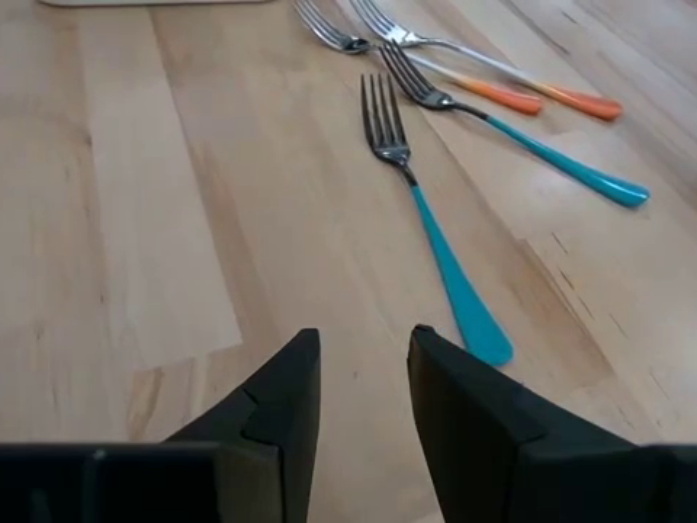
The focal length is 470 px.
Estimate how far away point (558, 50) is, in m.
0.348
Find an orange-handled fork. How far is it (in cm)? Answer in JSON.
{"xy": [339, 41], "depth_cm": 32.1}
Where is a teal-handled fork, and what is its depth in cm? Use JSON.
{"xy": [626, 193], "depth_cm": 25.0}
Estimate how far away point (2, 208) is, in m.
0.213
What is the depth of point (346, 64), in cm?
30.8
